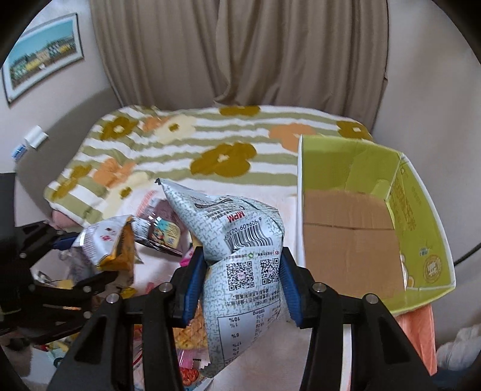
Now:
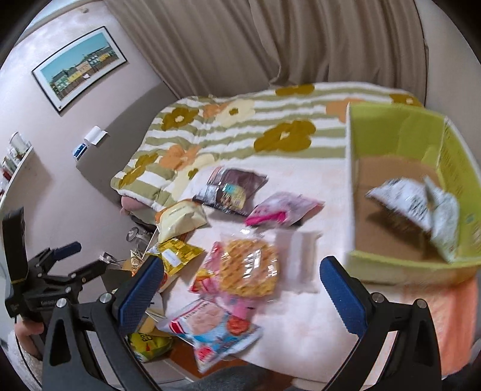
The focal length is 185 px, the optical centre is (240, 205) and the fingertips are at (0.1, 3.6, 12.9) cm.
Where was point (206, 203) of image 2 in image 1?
[137, 239]
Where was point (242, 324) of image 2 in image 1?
[190, 374]
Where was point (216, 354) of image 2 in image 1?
out of view
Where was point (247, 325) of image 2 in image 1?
[195, 374]
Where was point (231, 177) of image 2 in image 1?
[164, 211]
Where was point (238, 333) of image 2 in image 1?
[188, 383]
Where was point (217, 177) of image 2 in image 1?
[149, 209]
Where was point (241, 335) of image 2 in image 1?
[192, 384]
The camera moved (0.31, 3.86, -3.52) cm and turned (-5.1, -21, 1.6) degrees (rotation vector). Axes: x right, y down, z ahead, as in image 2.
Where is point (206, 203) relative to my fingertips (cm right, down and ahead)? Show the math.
In image 1: (137, 239)
Lens distortion: too large to triangulate
Depth by eye ≈ 37.4 cm
Right of the camera = (x − centre x) × depth / focal length = (206 − 240) × 37.4 / 185 = -6.9 cm
Down from the camera = (y − centre y) × depth / focal length = (203 − 205) × 37.4 / 185 = -0.4 cm
Offset = (right, down, depth) − fingertips = (-6.9, -0.4, 37.4) − (0.1, 3.6, 12.9) = (-7.0, -4.0, 24.5) cm
Is that point where the fingertips would close? no
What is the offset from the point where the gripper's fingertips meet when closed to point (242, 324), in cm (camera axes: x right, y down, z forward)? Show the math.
In image 1: (190, 374)
Lens distortion: too large to triangulate
Depth by eye ≈ 23.4 cm
Right of the camera ≈ 0.2 cm
Down from the camera ≈ 17.8 cm
Offset = (right, down, depth) − fingertips = (0.2, 17.8, 23.4) − (0.1, 3.6, 12.9) = (0.1, 14.2, 10.5) cm
Is that point where the fingertips would close? no
